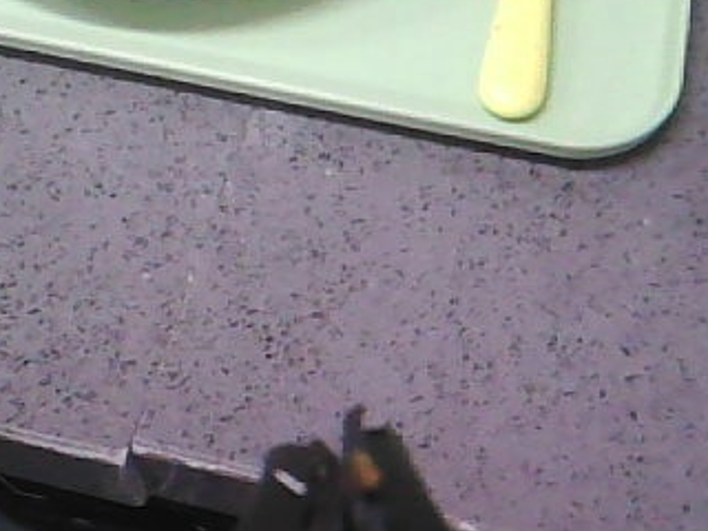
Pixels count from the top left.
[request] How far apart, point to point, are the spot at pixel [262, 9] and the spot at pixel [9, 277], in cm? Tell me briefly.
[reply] Straight-line distance, the spot at pixel [262, 9] to the spot at pixel [9, 277]: 13.1 centimetres.
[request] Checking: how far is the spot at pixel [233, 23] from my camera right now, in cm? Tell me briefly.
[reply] From the viewpoint of this photo, the spot at pixel [233, 23] is 38.3 centimetres away.
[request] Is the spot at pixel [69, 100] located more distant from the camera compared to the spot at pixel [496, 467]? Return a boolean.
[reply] true
